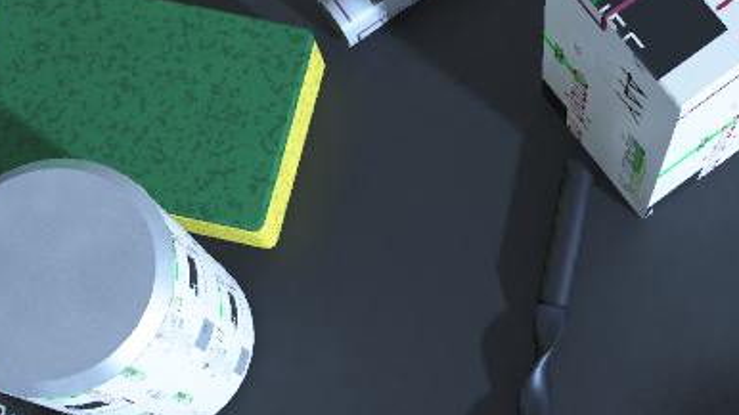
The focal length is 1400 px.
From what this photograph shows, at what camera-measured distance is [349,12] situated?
0.502 metres

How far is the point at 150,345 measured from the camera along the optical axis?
380 millimetres

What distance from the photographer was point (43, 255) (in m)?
0.384

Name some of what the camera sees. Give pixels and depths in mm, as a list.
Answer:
- can (89, 301): 379 mm

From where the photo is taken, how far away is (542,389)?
474 millimetres

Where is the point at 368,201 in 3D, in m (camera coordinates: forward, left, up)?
(0.505, 0.000, 0.002)

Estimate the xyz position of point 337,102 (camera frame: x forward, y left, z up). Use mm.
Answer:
(515, 11, 39)

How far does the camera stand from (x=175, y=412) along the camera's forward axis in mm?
451

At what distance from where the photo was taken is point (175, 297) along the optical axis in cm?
38.5

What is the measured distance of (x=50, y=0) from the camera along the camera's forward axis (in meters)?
0.501

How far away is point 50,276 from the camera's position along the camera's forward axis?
382mm
